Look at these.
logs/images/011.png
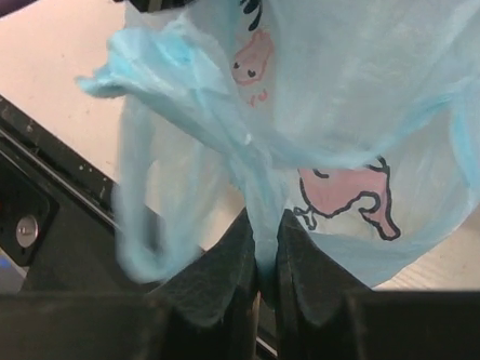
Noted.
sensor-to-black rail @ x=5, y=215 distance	0.47 m
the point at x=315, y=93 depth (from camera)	0.21 m
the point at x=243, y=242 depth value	0.11 m
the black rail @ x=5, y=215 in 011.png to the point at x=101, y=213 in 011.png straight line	0.12 m
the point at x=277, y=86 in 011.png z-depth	0.23 m
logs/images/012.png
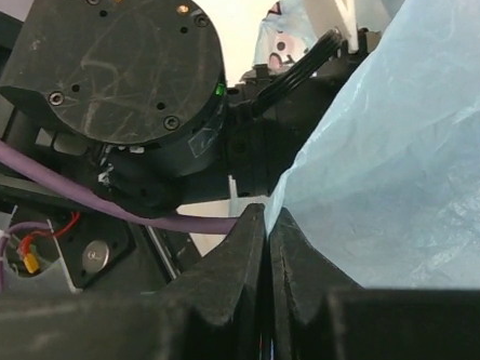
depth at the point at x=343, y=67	0.21 m
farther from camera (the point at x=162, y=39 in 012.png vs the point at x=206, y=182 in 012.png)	the point at x=206, y=182 in 012.png
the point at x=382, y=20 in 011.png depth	0.20 m
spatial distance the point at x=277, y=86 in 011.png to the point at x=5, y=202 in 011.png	0.35 m
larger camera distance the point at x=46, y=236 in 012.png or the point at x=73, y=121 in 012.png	the point at x=46, y=236 in 012.png
